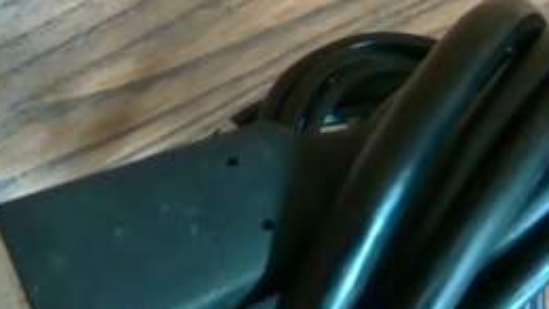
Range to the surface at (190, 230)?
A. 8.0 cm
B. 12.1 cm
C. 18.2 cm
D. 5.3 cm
A.
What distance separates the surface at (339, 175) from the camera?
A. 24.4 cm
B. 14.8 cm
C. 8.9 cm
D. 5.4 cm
C.
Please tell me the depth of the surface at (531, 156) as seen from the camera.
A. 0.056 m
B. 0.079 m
B.
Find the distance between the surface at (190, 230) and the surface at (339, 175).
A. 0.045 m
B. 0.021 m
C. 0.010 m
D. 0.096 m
B.
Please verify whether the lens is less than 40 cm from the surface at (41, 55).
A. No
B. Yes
B.
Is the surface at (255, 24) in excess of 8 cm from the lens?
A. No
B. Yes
B.
